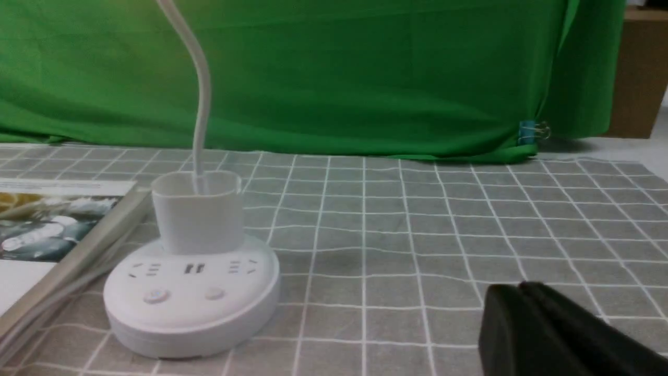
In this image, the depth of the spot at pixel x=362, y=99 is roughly 67.3 cm.
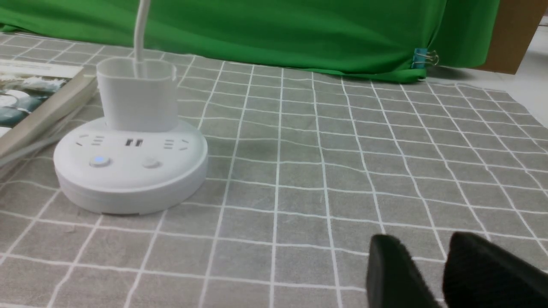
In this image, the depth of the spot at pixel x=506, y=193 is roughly 42.6 cm.
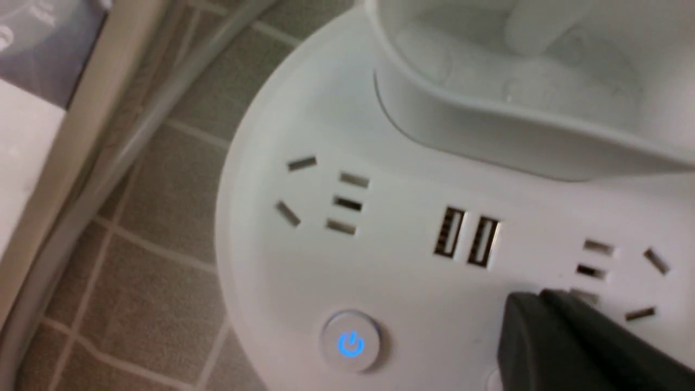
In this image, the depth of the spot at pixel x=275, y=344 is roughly 13.3 cm.
